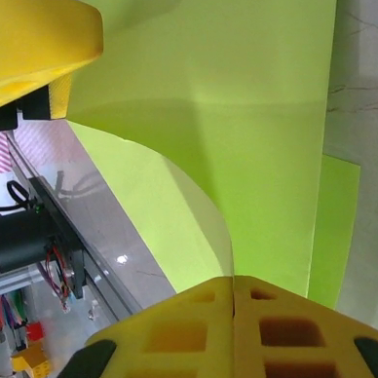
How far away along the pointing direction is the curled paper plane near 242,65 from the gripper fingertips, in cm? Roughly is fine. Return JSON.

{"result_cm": 6}

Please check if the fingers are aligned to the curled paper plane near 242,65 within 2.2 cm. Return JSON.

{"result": false}

